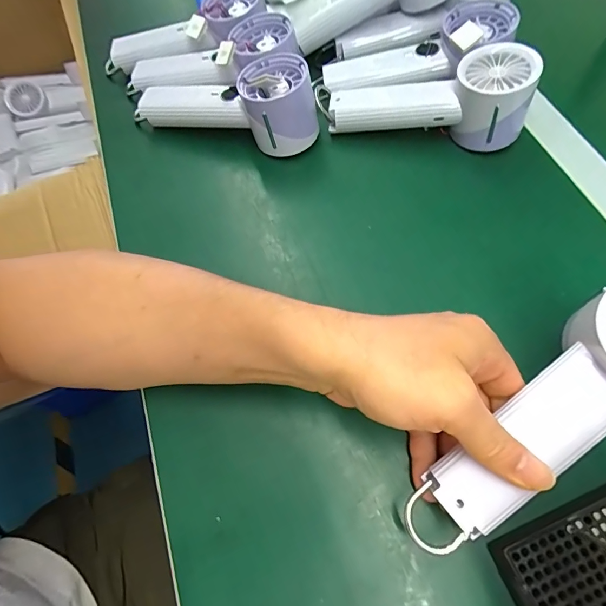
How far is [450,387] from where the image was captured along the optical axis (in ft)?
0.585

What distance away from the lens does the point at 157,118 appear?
38.5 cm

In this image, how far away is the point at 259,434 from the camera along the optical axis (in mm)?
269

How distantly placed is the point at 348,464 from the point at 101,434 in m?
1.003

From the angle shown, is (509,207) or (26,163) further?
(26,163)

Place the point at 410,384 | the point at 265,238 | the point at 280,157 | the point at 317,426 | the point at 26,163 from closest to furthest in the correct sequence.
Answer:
the point at 410,384 < the point at 317,426 < the point at 265,238 < the point at 280,157 < the point at 26,163

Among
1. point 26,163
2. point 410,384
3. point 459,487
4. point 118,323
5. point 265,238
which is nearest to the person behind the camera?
point 410,384

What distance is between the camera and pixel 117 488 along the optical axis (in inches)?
17.70

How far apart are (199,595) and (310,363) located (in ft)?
0.500

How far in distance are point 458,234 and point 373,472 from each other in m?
0.206

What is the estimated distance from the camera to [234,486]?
0.254 meters

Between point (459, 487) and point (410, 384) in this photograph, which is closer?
point (410, 384)

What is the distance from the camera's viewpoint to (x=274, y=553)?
0.769ft

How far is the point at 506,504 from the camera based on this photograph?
19.9 cm

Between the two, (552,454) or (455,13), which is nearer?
(552,454)

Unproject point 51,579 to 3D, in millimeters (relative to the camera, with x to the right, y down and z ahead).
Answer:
(-235, 258, 362)

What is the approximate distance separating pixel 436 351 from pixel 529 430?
2.79 inches

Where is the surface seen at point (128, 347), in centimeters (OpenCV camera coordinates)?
(-10.9, 2.8, 24.2)

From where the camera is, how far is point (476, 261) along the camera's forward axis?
12.55 inches

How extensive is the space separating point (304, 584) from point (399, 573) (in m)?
0.056

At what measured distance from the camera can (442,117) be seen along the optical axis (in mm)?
341

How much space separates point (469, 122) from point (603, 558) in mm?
324

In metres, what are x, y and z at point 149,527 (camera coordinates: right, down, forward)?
(-0.165, 0.241, 0.416)
